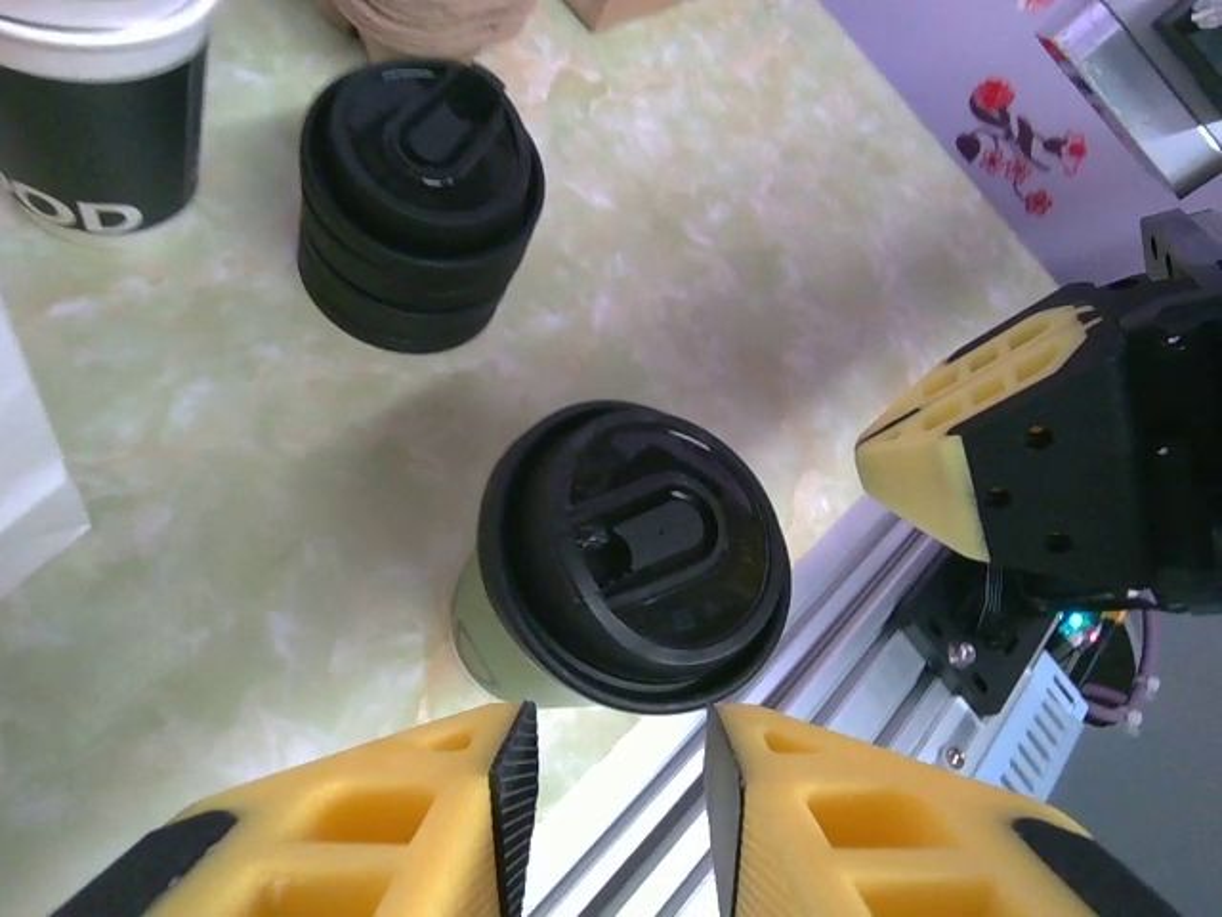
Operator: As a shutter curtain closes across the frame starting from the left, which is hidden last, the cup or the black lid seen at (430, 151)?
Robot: the cup
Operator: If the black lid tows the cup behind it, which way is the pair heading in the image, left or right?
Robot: left
